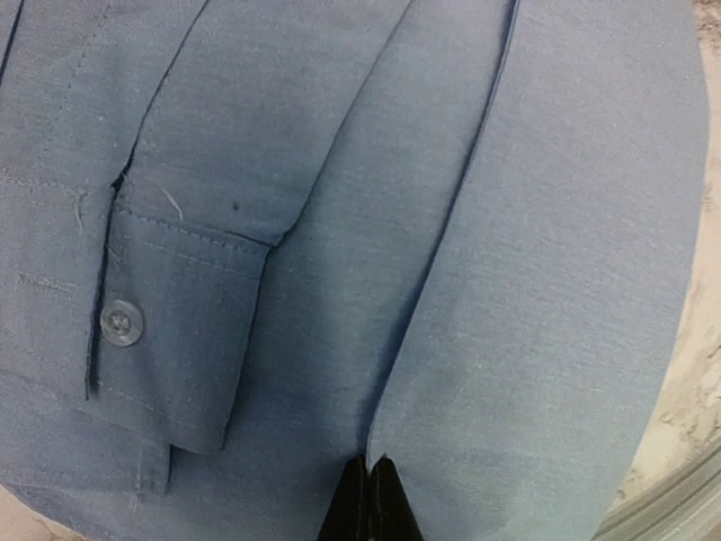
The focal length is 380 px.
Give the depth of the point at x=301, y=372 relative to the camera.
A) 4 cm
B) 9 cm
B) 9 cm
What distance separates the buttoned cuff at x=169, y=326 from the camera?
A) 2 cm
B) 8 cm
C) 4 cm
B) 8 cm
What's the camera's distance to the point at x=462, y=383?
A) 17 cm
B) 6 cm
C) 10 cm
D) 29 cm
C) 10 cm
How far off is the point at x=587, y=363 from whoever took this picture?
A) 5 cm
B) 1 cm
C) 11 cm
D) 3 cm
C) 11 cm
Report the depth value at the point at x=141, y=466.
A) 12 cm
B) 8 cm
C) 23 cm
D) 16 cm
B) 8 cm
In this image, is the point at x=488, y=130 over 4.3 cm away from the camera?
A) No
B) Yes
B) Yes
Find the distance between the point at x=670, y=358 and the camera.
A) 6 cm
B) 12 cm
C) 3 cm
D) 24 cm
B) 12 cm
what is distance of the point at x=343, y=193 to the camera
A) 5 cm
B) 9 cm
B) 9 cm
